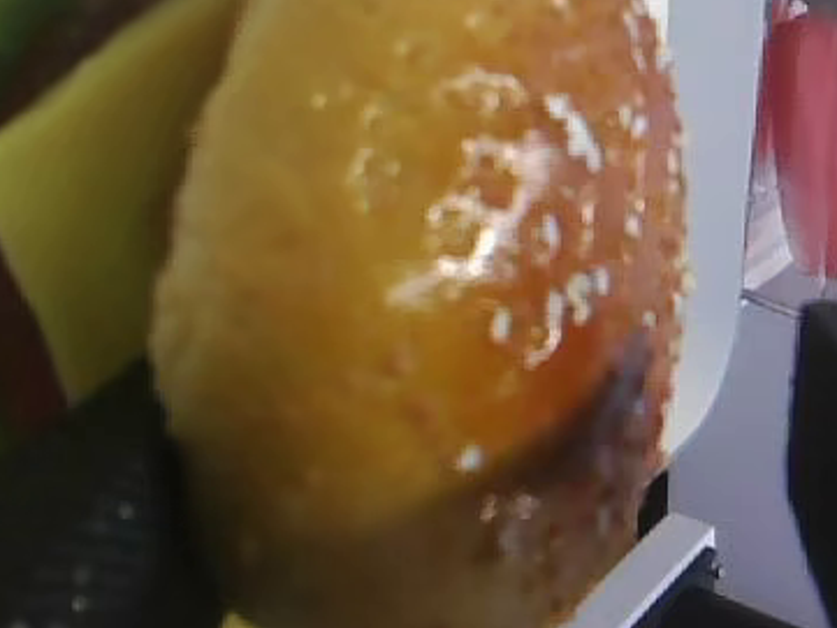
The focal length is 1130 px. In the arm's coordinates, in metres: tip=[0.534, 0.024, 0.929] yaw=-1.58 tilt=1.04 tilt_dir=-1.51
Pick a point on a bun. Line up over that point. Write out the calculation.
Bun: at (432, 249)
Spot straight below the gripper: (524, 431)
Error right in the image ≈ -0.025 m
Error up in the image ≈ 0.031 m
Image right, in the arm's axes = (cos(yaw), sin(yaw)) = (cos(-1.58), sin(-1.58)) = (-0.009, -1.000)
Image up, in the arm's axes = (-sin(yaw), cos(yaw)) = (1.000, -0.009)
Move = error right × image right + error up × image up = -0.025 × (-0.009, -1.000) + 0.031 × (1.000, -0.009) = (0.031, 0.025) m
Goal = tip + move = (0.534, 0.024) + (0.031, 0.025) = (0.565, 0.049) m
Length of the move = √(0.031² + 0.025²) = 0.040 m
Already lined up (within 0.02 m)? 0.040 ≥ 0.02, so no
